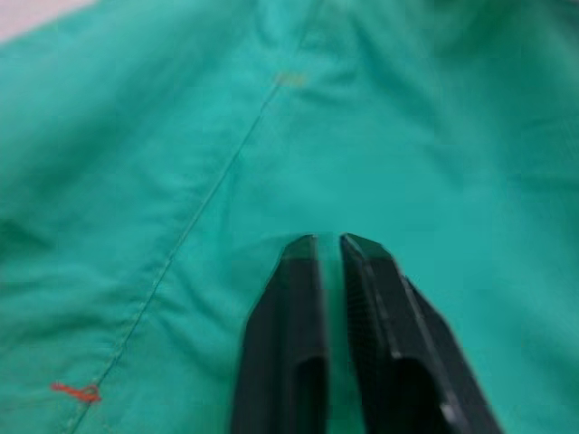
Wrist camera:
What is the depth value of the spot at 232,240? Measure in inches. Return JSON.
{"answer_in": 3.9}
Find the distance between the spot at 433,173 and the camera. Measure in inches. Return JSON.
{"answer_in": 4.5}
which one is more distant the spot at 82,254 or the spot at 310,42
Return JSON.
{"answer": "spot at 310,42"}
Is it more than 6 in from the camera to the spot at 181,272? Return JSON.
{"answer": false}
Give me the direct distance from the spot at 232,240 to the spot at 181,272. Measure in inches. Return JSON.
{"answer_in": 0.6}
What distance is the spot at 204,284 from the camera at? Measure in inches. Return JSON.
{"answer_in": 3.7}
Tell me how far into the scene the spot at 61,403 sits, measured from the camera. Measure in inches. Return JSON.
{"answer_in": 3.1}
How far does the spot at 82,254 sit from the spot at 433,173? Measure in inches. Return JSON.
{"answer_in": 4.1}
